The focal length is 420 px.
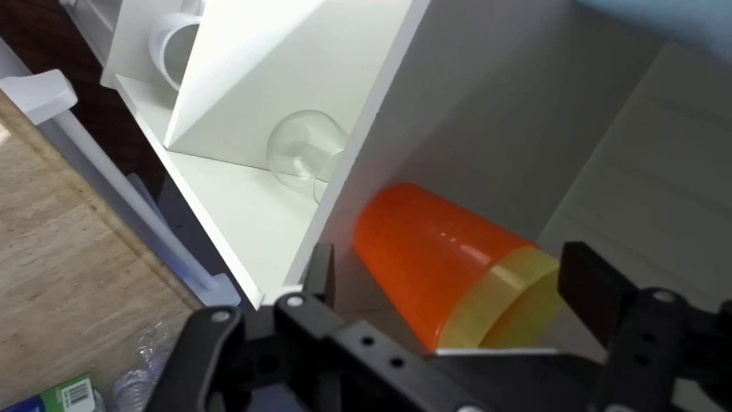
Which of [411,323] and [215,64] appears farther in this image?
[215,64]

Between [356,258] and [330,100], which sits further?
[330,100]

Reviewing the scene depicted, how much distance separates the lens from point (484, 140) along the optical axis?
0.924 feet

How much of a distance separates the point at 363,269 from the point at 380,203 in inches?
2.12

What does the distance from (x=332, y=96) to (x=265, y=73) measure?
0.296 feet

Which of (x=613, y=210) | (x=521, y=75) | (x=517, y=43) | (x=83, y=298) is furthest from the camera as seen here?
(x=83, y=298)

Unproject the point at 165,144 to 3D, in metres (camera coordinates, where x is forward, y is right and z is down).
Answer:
(0.415, -0.201, -0.064)

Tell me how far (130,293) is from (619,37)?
0.740 m

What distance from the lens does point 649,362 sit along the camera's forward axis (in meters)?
0.083

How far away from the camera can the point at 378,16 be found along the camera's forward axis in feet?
1.609

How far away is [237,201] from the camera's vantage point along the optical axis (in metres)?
0.385

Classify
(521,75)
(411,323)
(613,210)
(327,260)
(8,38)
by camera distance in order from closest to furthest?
(327,260) < (411,323) < (521,75) < (613,210) < (8,38)

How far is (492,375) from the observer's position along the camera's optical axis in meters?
0.089

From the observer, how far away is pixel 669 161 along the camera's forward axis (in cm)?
36.9

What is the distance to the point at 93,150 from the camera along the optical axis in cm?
66.5

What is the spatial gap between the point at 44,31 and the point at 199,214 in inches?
50.02

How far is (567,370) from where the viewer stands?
9.0 centimetres

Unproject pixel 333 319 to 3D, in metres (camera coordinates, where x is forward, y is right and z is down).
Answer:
(0.105, -0.009, 0.028)

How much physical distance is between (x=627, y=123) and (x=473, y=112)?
224 mm

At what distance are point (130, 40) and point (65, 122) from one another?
0.549 feet

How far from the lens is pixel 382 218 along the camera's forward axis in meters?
0.234

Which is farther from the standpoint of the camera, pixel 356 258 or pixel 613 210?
pixel 613 210

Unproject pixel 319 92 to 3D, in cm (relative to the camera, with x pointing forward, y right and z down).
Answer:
(48.4, -5.7, -13.4)
